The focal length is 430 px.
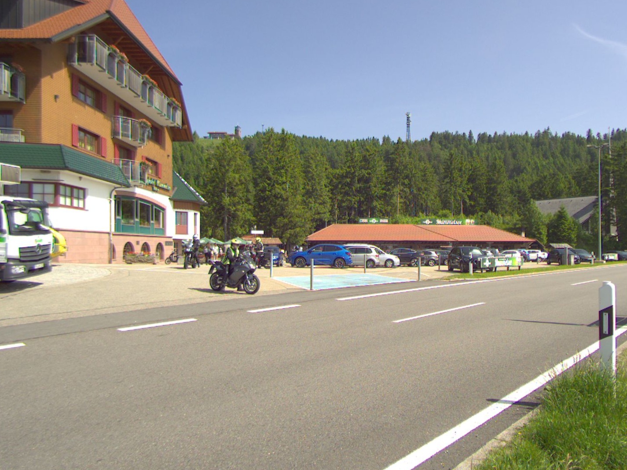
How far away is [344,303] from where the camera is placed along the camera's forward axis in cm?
1076

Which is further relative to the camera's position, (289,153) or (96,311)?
(289,153)

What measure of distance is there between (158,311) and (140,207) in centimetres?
3471

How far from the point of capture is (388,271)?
22466mm

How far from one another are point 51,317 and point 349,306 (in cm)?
628

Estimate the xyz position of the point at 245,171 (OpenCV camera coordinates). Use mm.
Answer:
(-11874, -10716, 77001)

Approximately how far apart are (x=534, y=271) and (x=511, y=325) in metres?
16.2

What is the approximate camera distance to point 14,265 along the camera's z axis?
1265cm

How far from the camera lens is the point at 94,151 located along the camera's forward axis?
29311 millimetres

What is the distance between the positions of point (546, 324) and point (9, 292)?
13104mm

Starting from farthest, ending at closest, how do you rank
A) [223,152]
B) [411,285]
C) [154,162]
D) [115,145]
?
[223,152]
[154,162]
[115,145]
[411,285]

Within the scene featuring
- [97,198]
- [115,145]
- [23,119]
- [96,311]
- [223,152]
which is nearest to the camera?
[96,311]

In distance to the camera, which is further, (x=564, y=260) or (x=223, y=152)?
(x=223, y=152)

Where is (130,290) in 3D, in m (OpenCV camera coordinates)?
(-5.31, 1.56, 12.87)

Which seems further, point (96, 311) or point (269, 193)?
point (269, 193)

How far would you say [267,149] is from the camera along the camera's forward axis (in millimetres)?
72399

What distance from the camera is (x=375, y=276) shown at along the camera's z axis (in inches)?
728

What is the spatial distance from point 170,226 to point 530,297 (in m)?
36.8

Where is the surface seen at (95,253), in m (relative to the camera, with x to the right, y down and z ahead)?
(-13.32, 1.09, 27.19)

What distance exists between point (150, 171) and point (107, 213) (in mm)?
10167

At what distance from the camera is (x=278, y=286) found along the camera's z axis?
14374 millimetres

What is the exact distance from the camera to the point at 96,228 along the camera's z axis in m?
27.2

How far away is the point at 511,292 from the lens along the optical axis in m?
12.5
